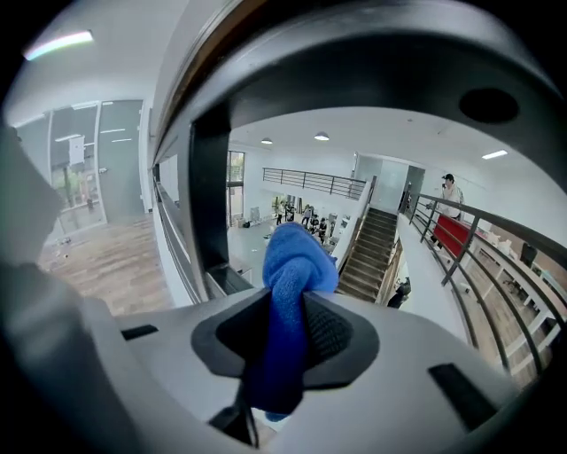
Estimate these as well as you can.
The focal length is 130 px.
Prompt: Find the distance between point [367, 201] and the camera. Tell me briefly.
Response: Somewhere near 459 cm.

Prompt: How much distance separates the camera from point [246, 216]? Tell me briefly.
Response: That's 853 cm.

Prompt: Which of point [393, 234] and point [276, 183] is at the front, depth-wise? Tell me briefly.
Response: Looks like point [393, 234].

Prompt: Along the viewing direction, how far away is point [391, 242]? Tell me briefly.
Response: About 380 cm from the camera.

